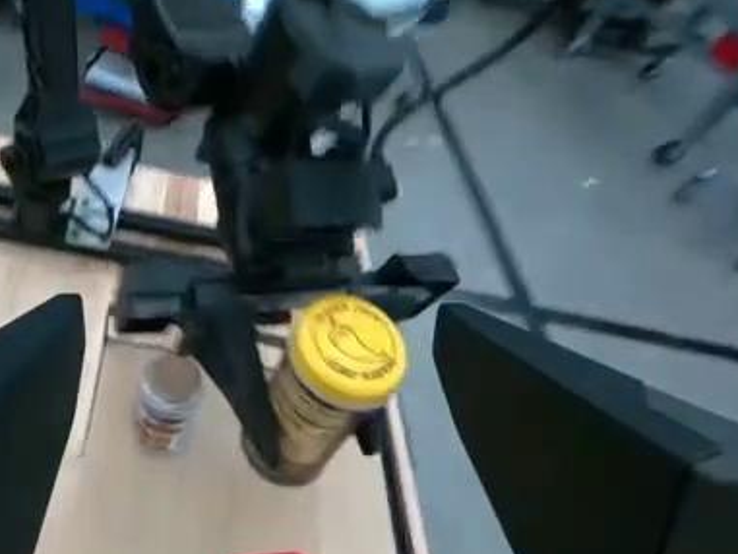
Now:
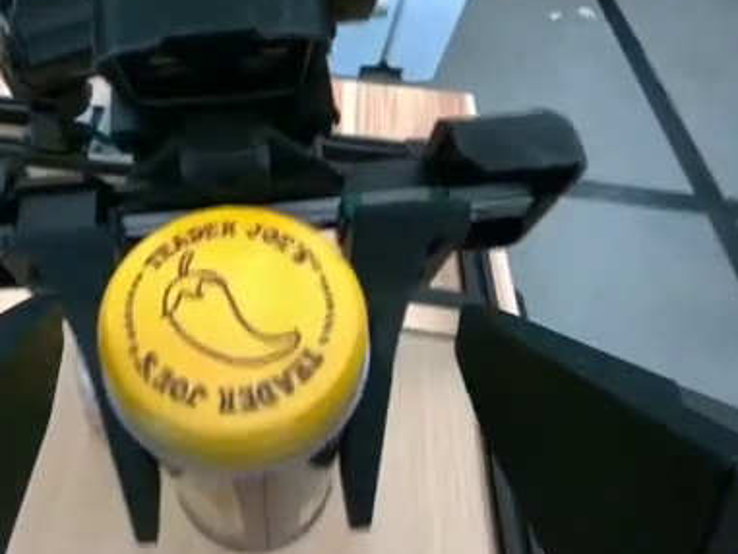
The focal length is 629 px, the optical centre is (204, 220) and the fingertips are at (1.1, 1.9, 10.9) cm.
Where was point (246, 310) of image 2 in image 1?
[364, 341]
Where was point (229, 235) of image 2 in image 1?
[346, 310]
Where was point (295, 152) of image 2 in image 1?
[333, 266]
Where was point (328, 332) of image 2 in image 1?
[395, 352]
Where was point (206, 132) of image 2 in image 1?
[302, 257]
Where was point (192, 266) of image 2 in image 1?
[337, 322]
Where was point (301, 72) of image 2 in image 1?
[345, 231]
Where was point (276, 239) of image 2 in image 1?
[365, 312]
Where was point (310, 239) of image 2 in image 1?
[377, 312]
